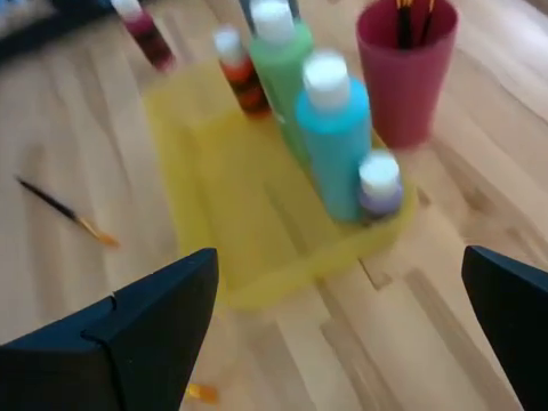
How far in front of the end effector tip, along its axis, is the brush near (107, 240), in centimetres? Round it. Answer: 25
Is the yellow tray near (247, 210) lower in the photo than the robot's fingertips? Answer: No.
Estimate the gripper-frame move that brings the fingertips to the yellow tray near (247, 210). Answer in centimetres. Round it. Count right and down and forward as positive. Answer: (-8, 8, 25)
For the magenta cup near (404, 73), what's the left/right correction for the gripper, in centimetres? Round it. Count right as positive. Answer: 6
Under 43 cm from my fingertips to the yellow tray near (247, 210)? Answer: Yes.
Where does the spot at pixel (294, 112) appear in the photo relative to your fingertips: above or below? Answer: Above.
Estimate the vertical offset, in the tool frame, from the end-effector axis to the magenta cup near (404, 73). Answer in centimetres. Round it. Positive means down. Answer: -5
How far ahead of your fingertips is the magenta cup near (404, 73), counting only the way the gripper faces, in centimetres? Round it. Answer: 20
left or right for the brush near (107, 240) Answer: left
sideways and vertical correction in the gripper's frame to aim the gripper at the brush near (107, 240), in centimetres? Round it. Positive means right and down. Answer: (-23, 12)
